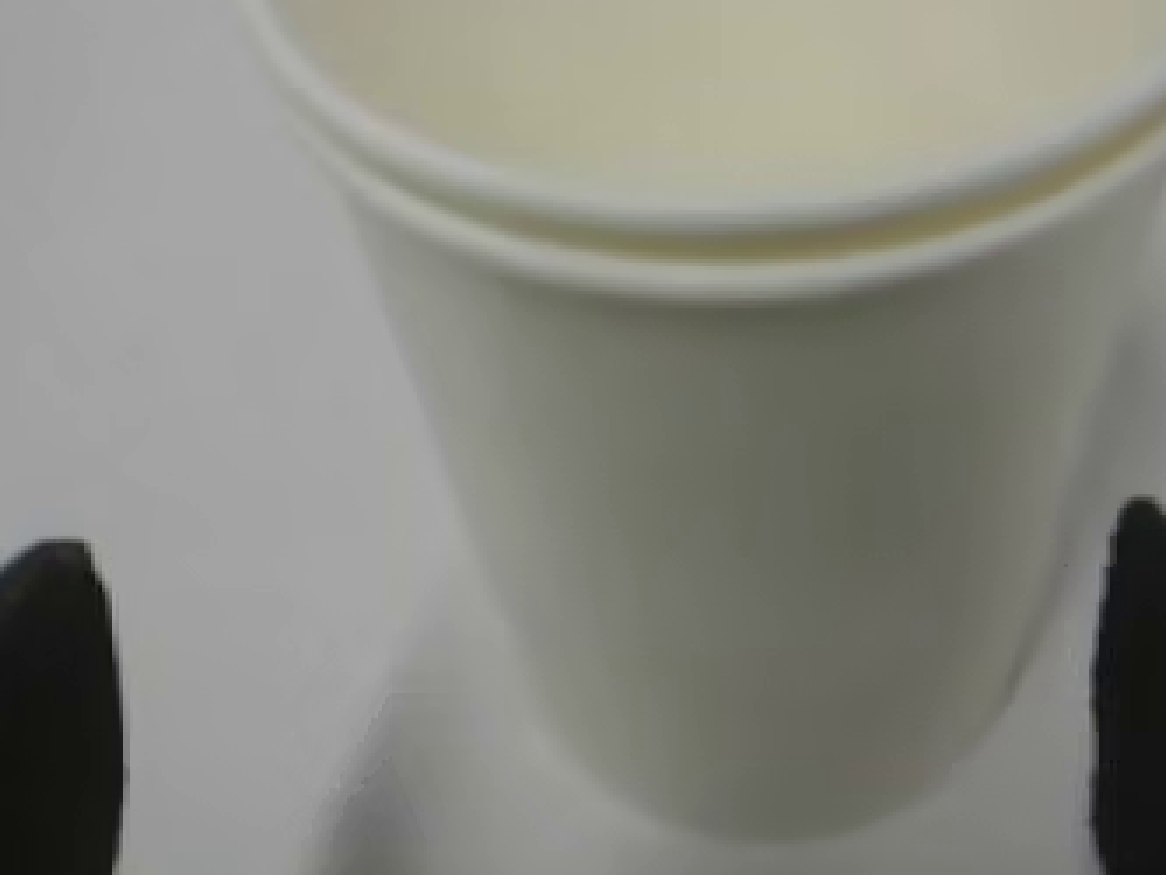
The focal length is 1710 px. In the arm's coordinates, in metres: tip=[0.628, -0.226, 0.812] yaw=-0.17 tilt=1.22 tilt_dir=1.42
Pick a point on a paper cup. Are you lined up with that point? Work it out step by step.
Paper cup: at (754, 250)
Going straight down, the gripper lands at: (607, 636)
Error right in the picture ≈ 0.010 m
Error up in the picture ≈ 0.005 m
Picture right, in the arm's axes = (cos(yaw), sin(yaw)) = (cos(-0.17), sin(-0.17)) = (0.986, -0.169)
Picture up, in the arm's axes = (-sin(yaw), cos(yaw)) = (0.169, 0.986)
Move = error right * picture right + error up * picture up = 0.010 * (0.986, -0.169) + 0.005 * (0.169, 0.986) = (0.011, 0.003) m
Goal = tip + move = (0.628, -0.226) + (0.011, 0.003) = (0.639, -0.223) m
Length of the move = sqrt(0.011^2 + 0.003^2) = 0.011 m
Lined up (within 0.02 m)? 0.011 < 0.02, so yes
